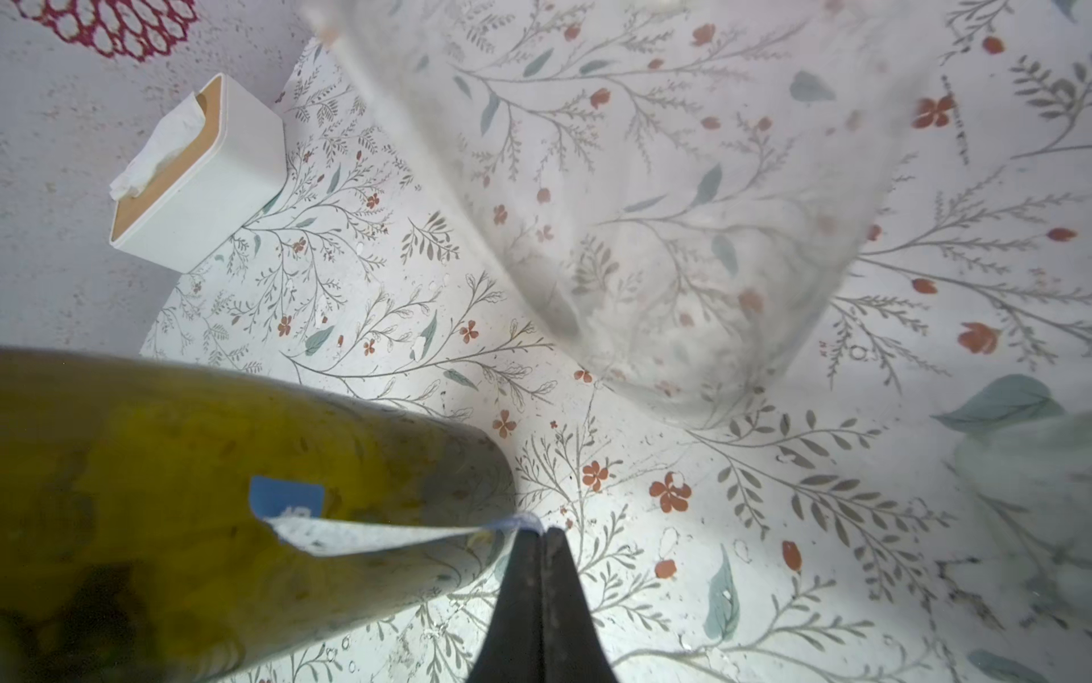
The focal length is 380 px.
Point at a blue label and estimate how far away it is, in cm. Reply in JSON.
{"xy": [278, 499], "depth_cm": 9.8}
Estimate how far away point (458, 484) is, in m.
0.164
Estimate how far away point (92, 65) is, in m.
0.398
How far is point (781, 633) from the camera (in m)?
0.146
